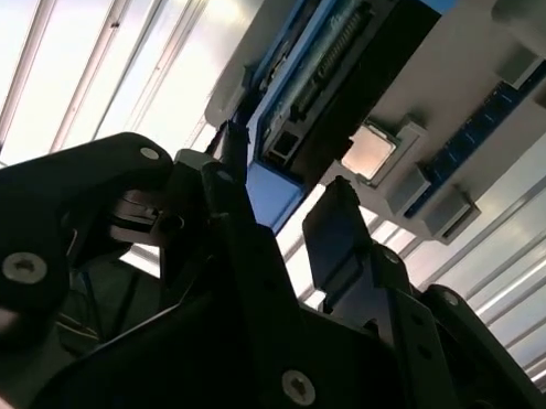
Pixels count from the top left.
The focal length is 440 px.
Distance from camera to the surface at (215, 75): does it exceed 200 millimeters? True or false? true
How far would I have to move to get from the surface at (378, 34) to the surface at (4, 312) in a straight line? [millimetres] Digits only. 117
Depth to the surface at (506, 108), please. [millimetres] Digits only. 272
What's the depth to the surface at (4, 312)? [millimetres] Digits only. 60
